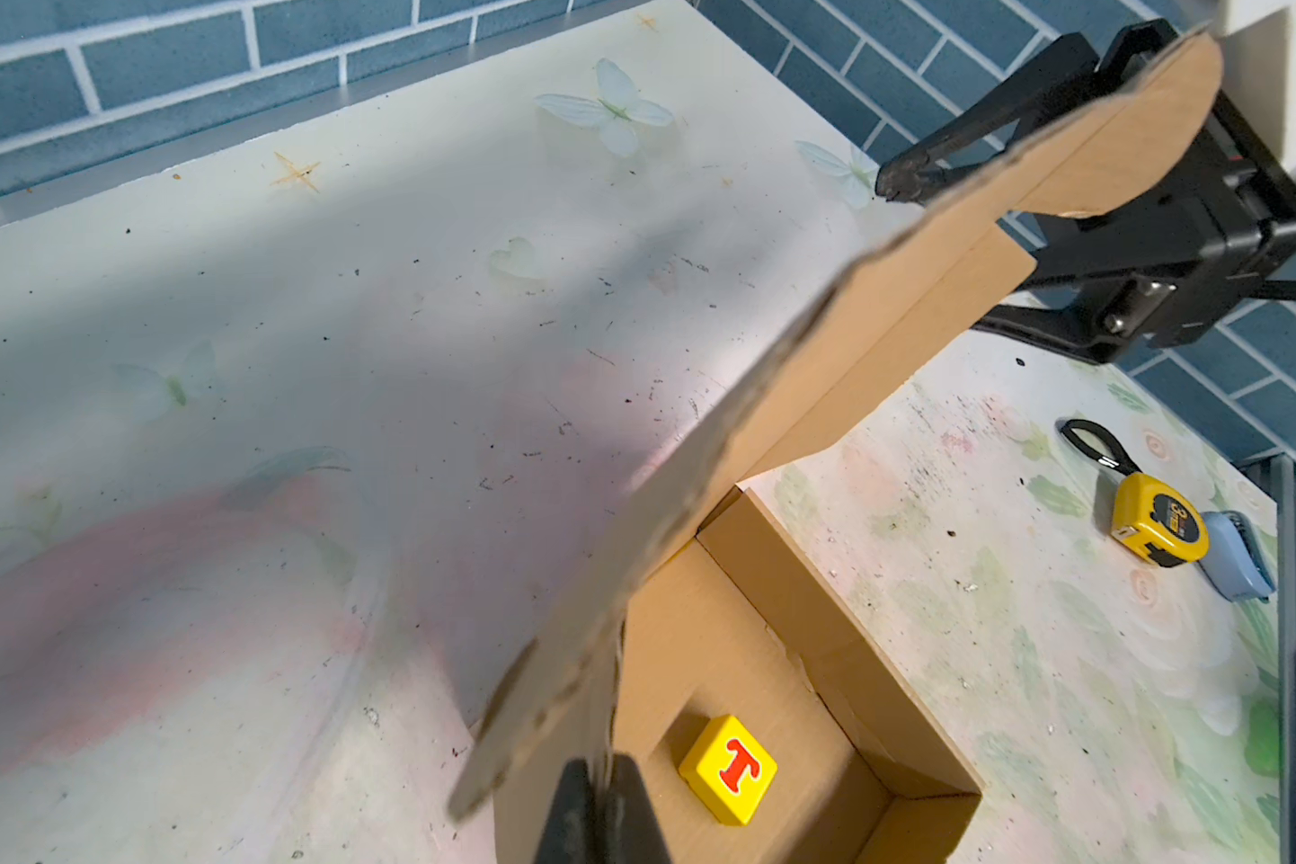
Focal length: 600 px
Is the cube seen at [729, 771]'s width bigger than 0.06 m? No.
If you measured straight from the yellow tape measure seen at [1154, 524] to the box seen at [699, 625] with a ruler, what would you get? Round it. 0.36 m.
Which one is closer to the lens, the box seen at [699, 625] or the yellow tape measure seen at [1154, 524], in this image? The box.
